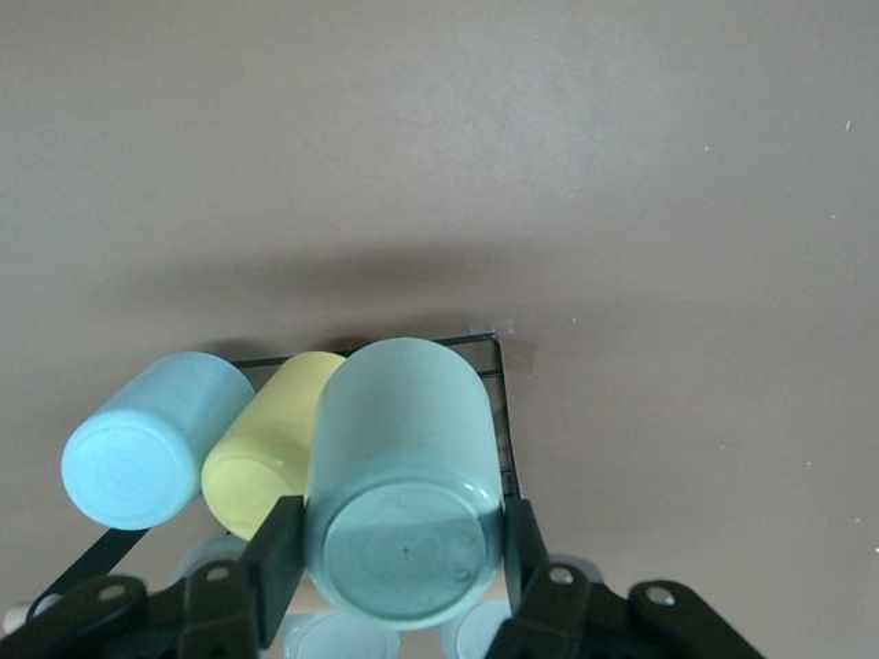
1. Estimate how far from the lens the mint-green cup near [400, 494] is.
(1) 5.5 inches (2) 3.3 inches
1
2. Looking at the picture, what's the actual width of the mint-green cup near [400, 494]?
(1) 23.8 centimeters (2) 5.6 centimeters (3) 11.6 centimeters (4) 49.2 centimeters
2
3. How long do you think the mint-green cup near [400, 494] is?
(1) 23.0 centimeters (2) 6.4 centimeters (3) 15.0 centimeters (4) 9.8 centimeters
4
